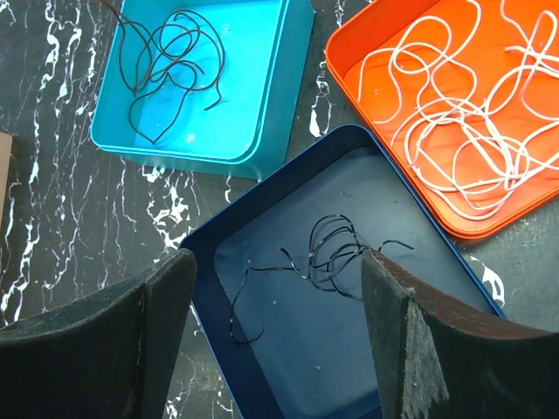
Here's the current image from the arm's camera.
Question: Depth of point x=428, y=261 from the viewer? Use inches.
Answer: 11.0

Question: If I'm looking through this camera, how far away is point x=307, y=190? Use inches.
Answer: 13.0

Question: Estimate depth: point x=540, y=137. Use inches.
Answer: 10.3

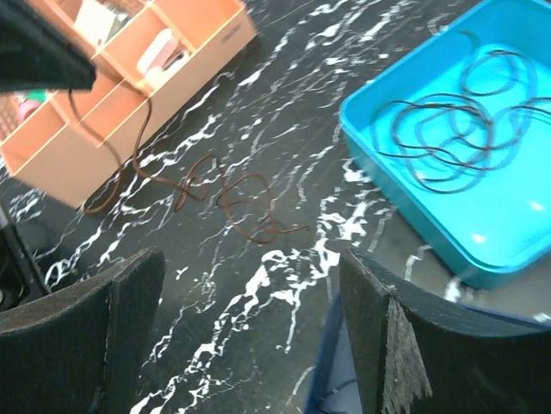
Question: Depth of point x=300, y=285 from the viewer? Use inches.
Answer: 13.0

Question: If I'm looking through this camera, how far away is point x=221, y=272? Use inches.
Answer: 14.2

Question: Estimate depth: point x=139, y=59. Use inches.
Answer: 18.1

